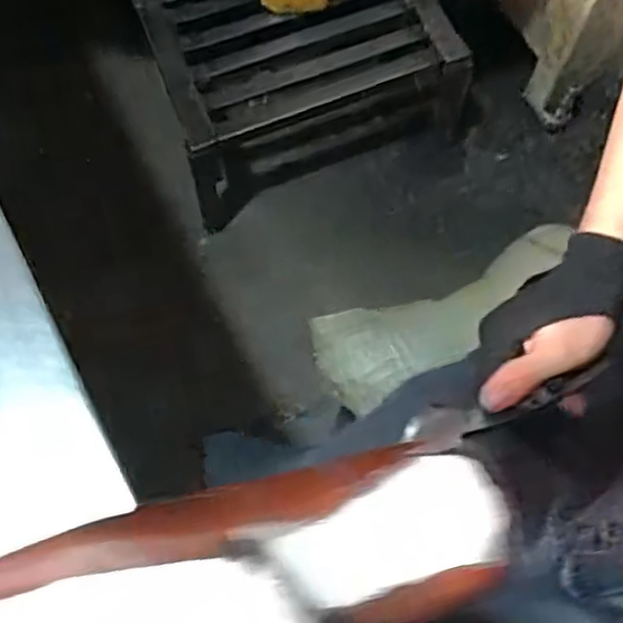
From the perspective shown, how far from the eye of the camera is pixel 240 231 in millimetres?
1336

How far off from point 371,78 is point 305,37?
124 mm

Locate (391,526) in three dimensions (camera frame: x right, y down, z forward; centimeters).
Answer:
(3.5, 9.3, 30.3)

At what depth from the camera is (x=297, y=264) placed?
1370 millimetres

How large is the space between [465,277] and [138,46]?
0.733 m

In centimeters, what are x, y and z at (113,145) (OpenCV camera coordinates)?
(-35.5, -29.7, 129.6)

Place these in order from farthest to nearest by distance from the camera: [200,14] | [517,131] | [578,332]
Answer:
1. [517,131]
2. [200,14]
3. [578,332]

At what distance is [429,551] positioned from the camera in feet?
0.988

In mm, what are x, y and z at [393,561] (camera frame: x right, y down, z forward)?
(36, 108, 299)

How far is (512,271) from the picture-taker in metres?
0.703

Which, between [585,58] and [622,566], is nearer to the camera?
[622,566]

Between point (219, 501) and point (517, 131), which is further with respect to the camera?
point (517, 131)

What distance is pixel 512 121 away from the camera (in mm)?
1330

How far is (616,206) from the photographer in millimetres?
461

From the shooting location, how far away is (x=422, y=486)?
0.307 metres

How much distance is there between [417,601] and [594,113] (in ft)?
4.023

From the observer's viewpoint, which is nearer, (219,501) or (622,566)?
(219,501)

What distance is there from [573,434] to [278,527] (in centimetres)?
25.7

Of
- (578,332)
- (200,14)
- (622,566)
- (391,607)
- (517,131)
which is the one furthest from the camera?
(517,131)

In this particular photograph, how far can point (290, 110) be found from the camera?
1102 mm

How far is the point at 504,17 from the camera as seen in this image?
1263 mm

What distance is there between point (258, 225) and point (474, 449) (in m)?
0.935

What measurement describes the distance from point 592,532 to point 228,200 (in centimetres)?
96.0
